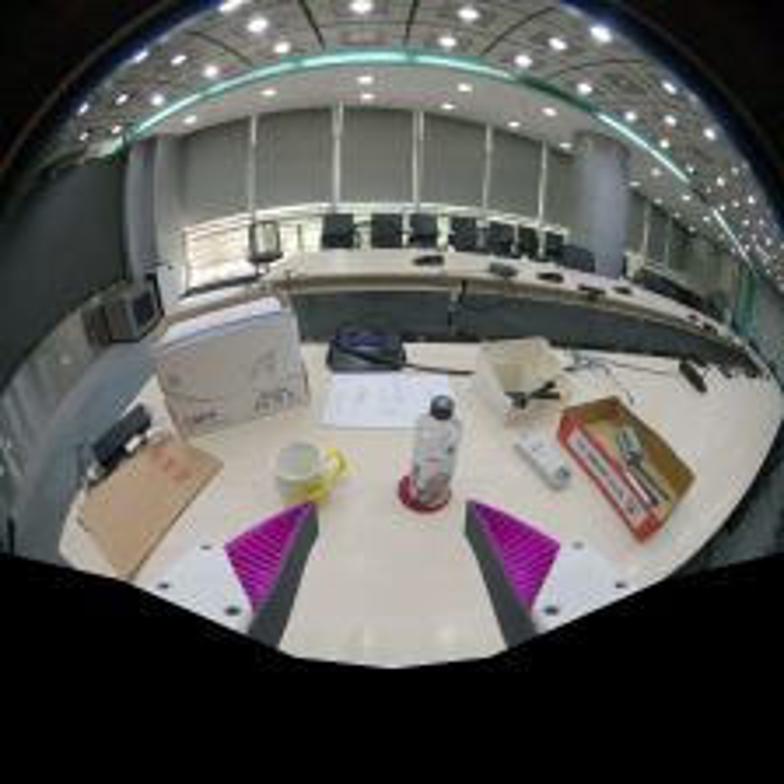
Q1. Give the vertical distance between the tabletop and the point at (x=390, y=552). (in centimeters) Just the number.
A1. 0.0

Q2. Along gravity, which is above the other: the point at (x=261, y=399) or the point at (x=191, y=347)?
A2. point at (x=191, y=347)

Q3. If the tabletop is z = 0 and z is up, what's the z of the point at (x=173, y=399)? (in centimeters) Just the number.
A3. 11.4

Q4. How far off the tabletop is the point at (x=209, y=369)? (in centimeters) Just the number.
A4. 15.6

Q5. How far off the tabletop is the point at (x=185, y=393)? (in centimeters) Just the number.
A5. 11.9

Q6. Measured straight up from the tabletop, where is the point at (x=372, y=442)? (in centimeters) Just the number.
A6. 0.0

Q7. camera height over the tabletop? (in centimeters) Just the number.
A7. 42.5

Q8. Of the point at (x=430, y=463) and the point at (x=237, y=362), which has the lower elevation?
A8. point at (x=430, y=463)

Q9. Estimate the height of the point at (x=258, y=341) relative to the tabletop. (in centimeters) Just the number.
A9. 18.5

